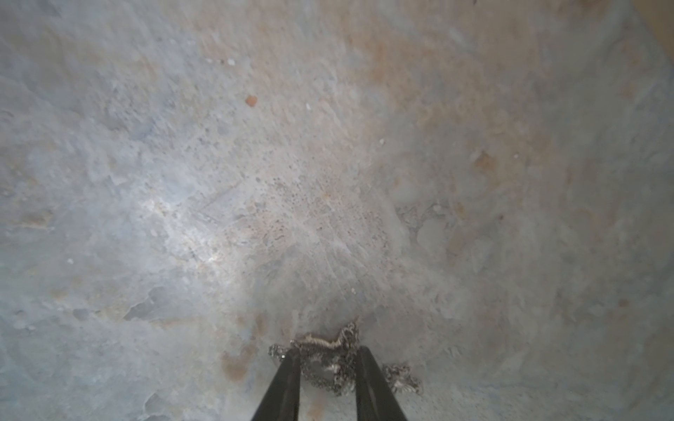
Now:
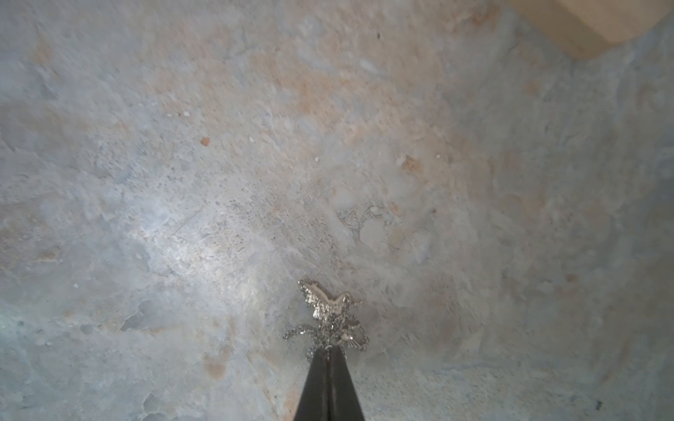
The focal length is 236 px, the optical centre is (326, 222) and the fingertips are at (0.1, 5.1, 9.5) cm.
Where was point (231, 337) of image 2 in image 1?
[256, 336]
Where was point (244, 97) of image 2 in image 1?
[305, 51]
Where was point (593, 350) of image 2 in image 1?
[628, 377]
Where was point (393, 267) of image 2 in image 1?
[447, 274]
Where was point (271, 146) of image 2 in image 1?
[330, 118]
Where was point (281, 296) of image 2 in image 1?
[320, 295]
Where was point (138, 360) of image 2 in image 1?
[143, 355]
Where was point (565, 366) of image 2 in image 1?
[599, 391]
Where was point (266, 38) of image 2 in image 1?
out of view
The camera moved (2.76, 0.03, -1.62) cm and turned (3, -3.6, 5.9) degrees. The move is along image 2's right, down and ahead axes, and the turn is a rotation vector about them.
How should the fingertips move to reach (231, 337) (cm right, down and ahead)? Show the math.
Same point in image 1: (256, 336)
Lens distortion: small
Without the rotation = (256, 336) rotated by (-3, 3.6, -5.9) degrees = (283, 356)
Shift in x = 283 - 231 = 52 px
Pixels from centre = 283 - 326 = -43 px
Depth = (focal length × move right - pixels from centre × move ahead) / shift = (236 × 2.76 - (-43) × (-1.62)) / 52 = (651.36 - 69.66) / 52 = 581.7 / 52 = 11.2 cm
Right of the camera ≈ -4.5 cm
Down from the camera ≈ 5.0 cm
From the fingertips = (right, down, depth) - fingertips = (-4.5, 5.0, 11.2) - (0.1, 5.1, 9.5) = (-4.6, -0.1, 1.7) cm
Would closing now pinch that exact spot? maybe
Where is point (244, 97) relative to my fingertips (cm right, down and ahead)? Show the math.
Same point in image 1: (305, 51)
Lens distortion: small
Without the rotation = (305, 51) rotated by (-3, 3.6, -5.9) degrees = (304, 72)
Shift in x = 304 - 244 = 60 px
Pixels from centre = 304 - 326 = -22 px
Depth = (focal length × move right - pixels from centre × move ahead) / shift = (236 × 2.76 - (-22) × (-1.62)) / 60 = (651.36 - 35.64) / 60 = 615.72 / 60 = 10.3 cm
Right of the camera ≈ -3.6 cm
Down from the camera ≈ -5.2 cm
From the fingertips = (right, down, depth) - fingertips = (-3.6, -5.2, 10.3) - (0.1, 5.1, 9.5) = (-3.7, -10.3, 0.8) cm
Would closing now pinch that exact spot? no
